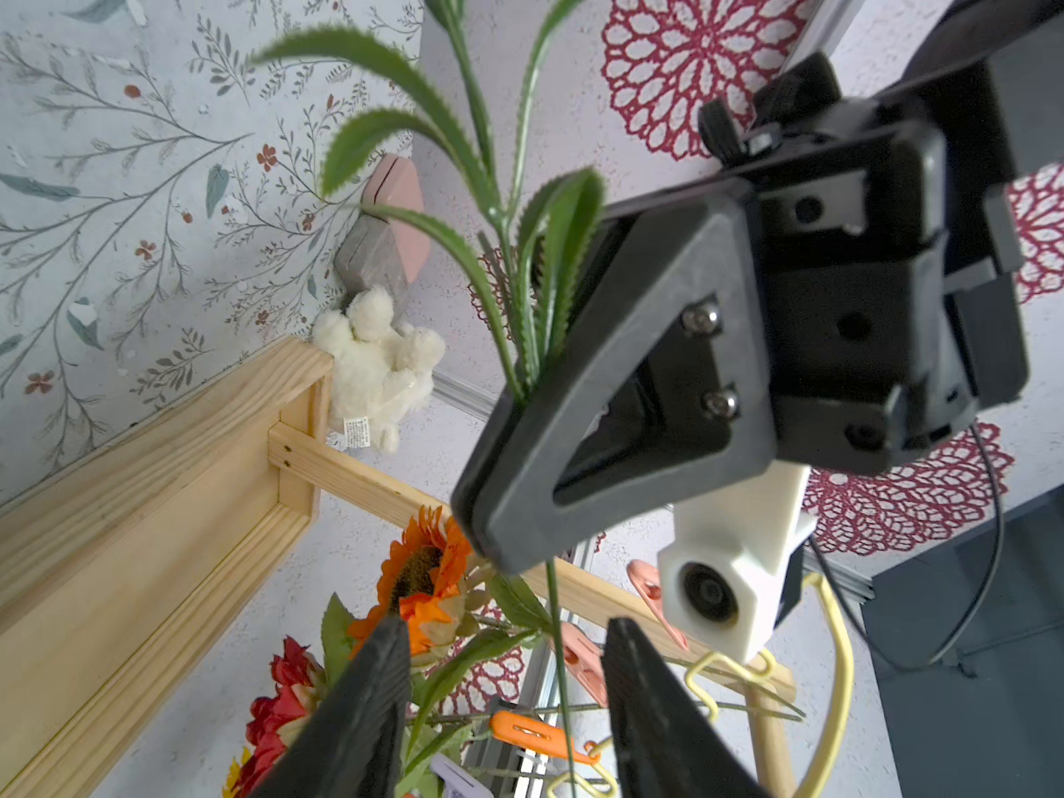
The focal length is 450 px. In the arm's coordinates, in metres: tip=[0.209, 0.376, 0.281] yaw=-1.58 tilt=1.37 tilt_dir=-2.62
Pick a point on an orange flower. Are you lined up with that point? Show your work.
Orange flower: pixel (426, 574)
Going straight down, the gripper lands: left of the image
Error right in the image ~ -0.045 m, after correcting for the viewing angle (in raw pixels, the point is right of the landing spot)
Error up in the image ~ -0.157 m
Image right, in the arm's axes = (cos(yaw), sin(yaw)) = (cos(-1.58), sin(-1.58)) = (-0.009, -1.000)
Image up, in the arm's axes = (-sin(yaw), cos(yaw)) = (1.000, -0.009)
Move = error right * image right + error up * image up = -0.045 * (-0.009, -1.000) + (-0.157) * (1.000, -0.009) = (-0.157, 0.046) m
Target = tip + move = (0.209, 0.376) + (-0.157, 0.046) = (0.052, 0.422) m
Length of the move = sqrt((-0.157)**2 + 0.046**2) = 0.164 m
Lined up (within 0.02 m)? 0.164 >= 0.02, so no
